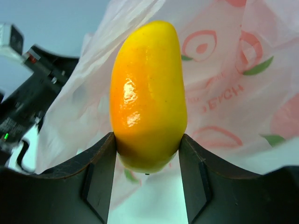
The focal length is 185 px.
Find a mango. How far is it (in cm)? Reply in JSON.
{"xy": [147, 88], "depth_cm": 12.1}
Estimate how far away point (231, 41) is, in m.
0.29
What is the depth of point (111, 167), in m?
0.12
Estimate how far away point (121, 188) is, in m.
0.34
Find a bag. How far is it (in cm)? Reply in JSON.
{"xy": [233, 70], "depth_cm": 27.4}
